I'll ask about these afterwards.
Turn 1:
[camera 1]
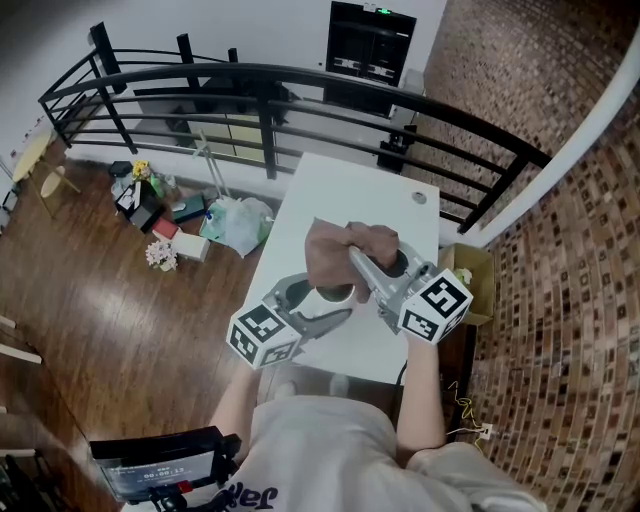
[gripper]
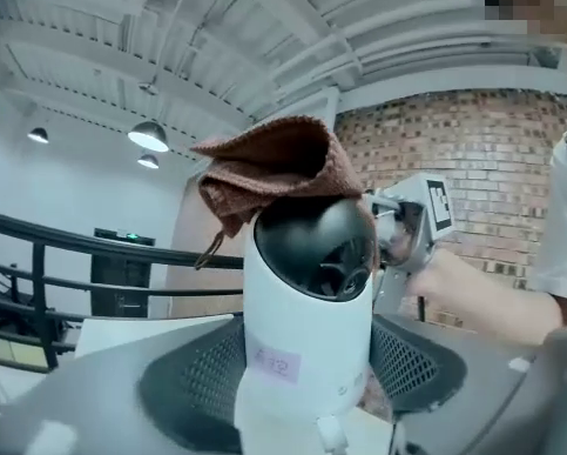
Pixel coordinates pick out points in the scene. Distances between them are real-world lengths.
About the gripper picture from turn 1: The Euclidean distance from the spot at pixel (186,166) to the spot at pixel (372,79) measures 5.6 m.
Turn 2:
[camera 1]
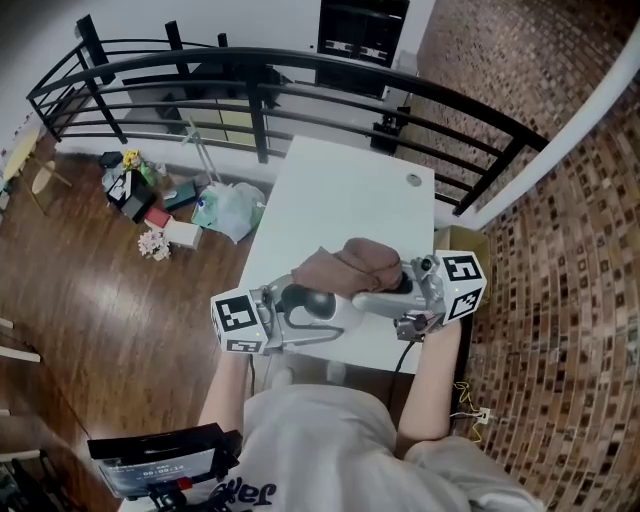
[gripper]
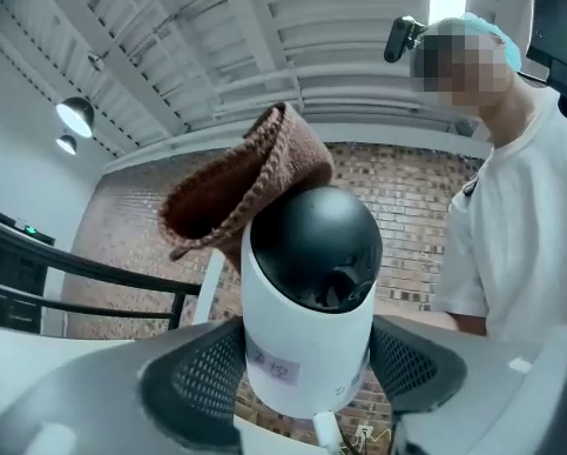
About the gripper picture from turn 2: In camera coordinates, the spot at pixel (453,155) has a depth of 1.0 m.
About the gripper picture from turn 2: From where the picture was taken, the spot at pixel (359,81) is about 1.3 m away.
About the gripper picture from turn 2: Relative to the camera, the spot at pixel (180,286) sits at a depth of 1.1 m.
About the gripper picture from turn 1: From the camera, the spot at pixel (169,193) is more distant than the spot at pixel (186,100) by 3.0 m.
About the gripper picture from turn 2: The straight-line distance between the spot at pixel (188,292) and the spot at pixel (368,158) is 1.7 m.
